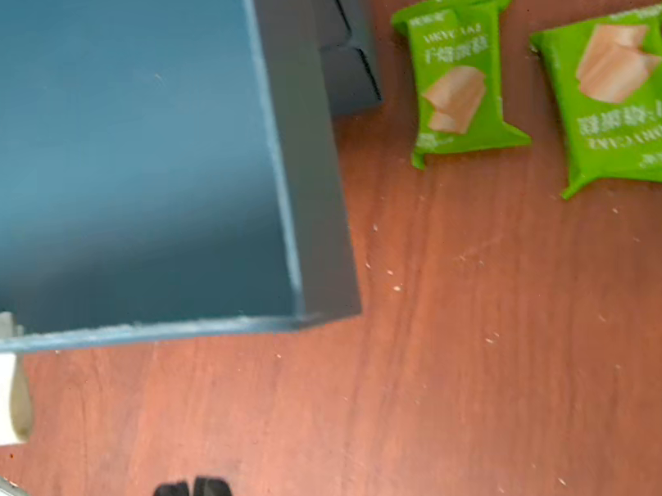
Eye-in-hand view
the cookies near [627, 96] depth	25.9 centimetres
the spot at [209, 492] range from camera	8.6 centimetres
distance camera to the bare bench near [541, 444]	27.0 centimetres
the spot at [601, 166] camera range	26.2 centimetres
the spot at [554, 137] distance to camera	28.0 centimetres
